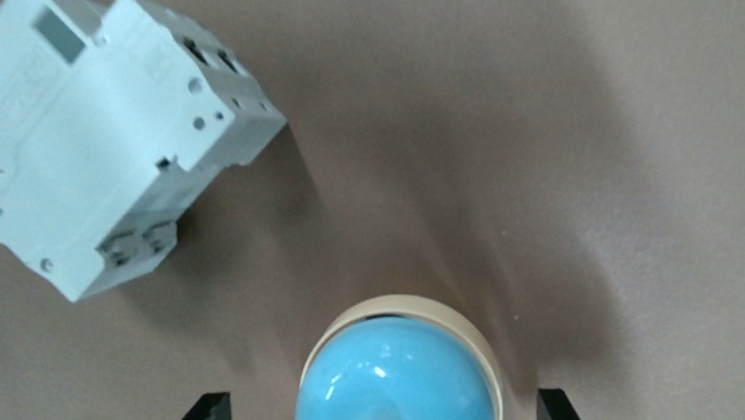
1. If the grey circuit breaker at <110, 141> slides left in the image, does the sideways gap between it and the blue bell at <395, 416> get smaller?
no
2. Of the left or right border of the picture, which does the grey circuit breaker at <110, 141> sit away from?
right
